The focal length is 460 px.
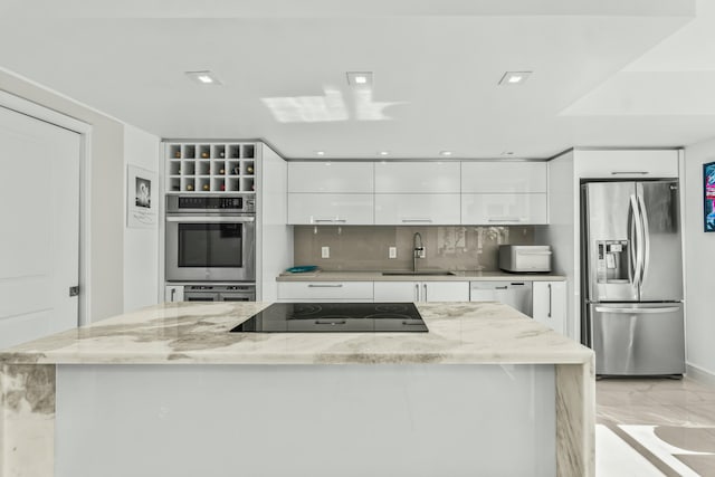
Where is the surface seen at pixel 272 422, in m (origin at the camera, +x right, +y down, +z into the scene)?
(-0.29, 0.63, 1.57)

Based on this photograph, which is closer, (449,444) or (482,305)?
(449,444)

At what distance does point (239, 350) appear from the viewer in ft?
4.49

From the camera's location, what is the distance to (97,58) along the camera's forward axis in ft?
6.97

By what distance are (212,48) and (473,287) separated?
321cm

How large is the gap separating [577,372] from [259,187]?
302 centimetres

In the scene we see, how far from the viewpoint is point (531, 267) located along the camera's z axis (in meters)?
4.48

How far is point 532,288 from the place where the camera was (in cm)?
436

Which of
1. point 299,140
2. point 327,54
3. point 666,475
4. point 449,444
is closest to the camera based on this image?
point 449,444

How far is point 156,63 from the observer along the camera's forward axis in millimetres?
2178

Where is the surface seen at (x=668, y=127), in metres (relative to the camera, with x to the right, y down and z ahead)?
(2.35, -0.84, 3.48)

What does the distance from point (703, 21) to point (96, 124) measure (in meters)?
3.66

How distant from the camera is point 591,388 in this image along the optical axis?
1355 mm

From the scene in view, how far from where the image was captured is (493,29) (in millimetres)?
1793

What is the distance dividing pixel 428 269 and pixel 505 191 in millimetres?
1149

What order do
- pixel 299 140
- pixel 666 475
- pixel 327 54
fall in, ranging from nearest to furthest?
pixel 327 54 < pixel 666 475 < pixel 299 140

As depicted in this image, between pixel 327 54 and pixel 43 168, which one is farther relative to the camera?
pixel 43 168

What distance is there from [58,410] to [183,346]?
1.81ft

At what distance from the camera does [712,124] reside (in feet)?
11.1

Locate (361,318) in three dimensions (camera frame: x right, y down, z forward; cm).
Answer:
(2, 33, 187)

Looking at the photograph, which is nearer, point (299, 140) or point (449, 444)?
point (449, 444)

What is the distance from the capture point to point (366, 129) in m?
3.48

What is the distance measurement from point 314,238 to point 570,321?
8.82 feet
